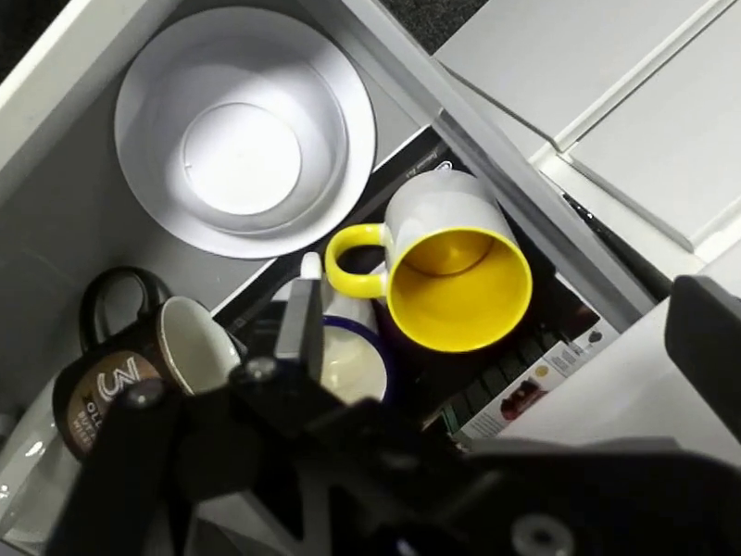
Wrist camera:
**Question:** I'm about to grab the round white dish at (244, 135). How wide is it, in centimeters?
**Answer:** It's about 16.6 centimeters across.

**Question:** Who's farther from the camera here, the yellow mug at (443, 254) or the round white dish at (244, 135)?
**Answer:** The yellow mug, by depth.

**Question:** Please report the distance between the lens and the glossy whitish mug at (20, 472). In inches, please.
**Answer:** Depth: 15.8 inches.

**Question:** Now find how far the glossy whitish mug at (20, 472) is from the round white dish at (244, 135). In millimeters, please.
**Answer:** Just about 258 millimeters.

